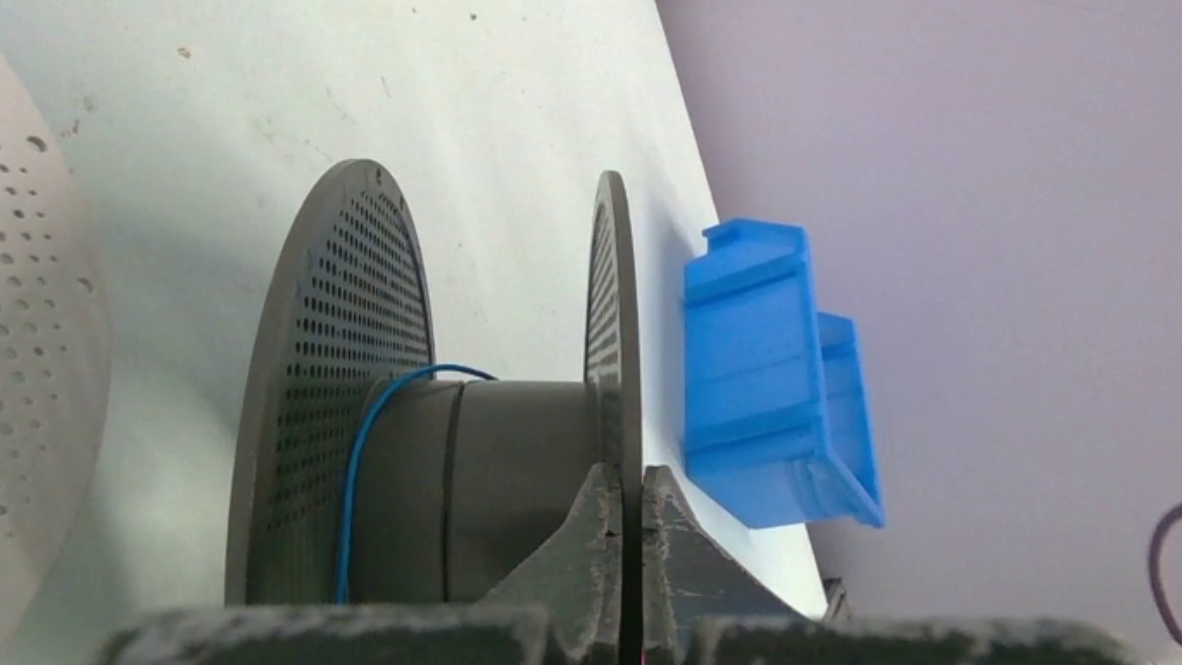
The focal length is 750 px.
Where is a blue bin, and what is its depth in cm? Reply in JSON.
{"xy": [779, 439], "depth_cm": 51.5}
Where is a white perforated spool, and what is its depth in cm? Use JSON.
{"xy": [7, 303], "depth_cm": 13.8}
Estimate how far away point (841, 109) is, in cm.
77.5
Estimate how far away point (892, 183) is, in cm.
76.6
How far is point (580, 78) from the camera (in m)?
0.560
